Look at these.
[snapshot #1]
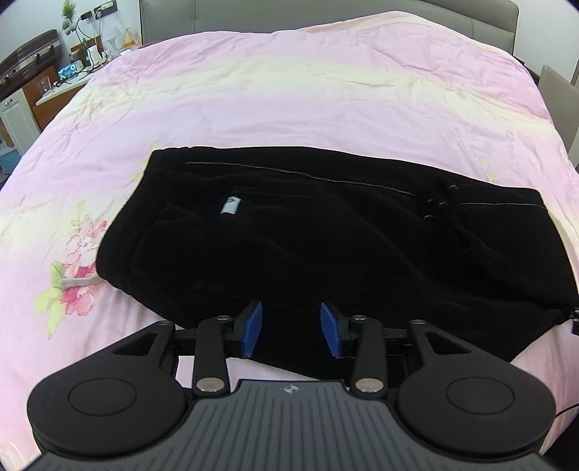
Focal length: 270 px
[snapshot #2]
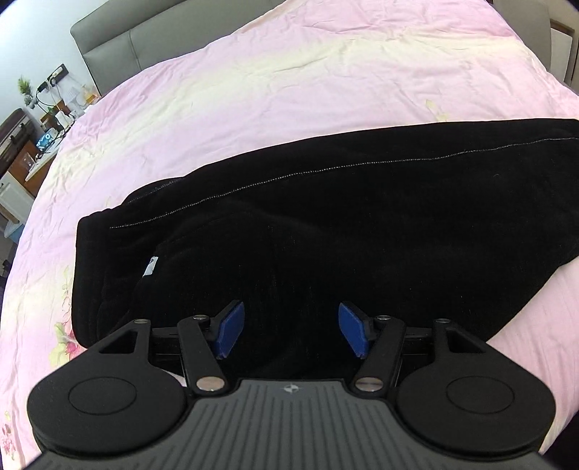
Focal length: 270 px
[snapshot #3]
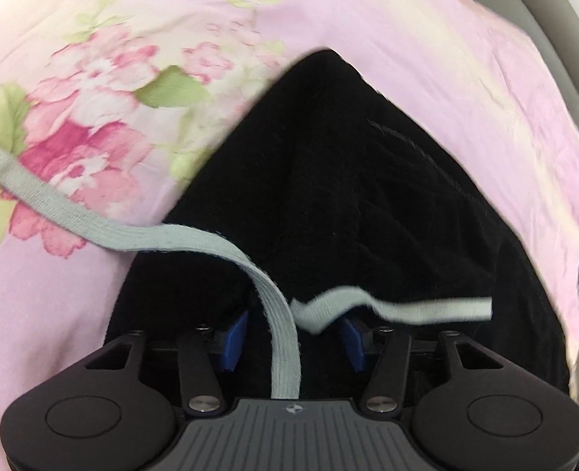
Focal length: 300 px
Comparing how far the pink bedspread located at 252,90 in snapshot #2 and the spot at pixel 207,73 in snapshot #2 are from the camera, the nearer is the pink bedspread located at 252,90 in snapshot #2.
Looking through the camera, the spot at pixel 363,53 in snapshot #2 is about 49.1 cm away.
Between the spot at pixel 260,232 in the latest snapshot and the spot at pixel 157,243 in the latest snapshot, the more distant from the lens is the spot at pixel 260,232 in the latest snapshot.
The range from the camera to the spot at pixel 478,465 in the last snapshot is 3.5 cm.
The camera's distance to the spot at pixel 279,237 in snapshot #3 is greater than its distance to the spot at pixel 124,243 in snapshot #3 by 2.4 cm.
